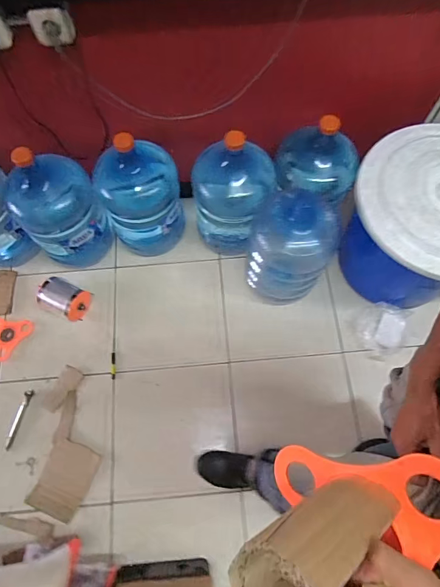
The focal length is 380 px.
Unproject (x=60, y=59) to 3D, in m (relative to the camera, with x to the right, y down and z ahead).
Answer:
(-0.406, -0.596, 0.955)

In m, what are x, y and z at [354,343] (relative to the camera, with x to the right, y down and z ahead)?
(0.476, 0.176, 1.334)

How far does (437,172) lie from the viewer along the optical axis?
1071mm

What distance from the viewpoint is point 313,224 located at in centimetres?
107.4

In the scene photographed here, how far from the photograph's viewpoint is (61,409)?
1244 mm

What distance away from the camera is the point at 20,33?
0.905 m

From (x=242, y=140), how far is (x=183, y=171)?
539 mm

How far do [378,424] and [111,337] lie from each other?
96.4cm

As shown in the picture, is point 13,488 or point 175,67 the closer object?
point 175,67

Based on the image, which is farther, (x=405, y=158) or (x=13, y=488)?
(x=13, y=488)

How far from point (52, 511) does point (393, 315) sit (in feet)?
4.202

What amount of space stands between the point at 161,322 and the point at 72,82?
2.607ft

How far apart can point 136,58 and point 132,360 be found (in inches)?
36.89

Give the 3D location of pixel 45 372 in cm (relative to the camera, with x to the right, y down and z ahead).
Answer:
(-62.4, 28.1, 134.1)

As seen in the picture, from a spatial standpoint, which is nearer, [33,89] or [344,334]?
[33,89]

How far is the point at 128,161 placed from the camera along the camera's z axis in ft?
3.818

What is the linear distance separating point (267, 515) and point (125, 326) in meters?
0.761

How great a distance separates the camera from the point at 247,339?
4.589 ft

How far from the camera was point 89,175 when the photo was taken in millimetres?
1317

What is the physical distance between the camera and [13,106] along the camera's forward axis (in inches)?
42.97

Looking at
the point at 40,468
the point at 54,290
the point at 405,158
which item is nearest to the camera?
the point at 405,158

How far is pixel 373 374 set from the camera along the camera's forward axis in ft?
4.228

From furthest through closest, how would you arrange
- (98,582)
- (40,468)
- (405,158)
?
(40,468)
(405,158)
(98,582)
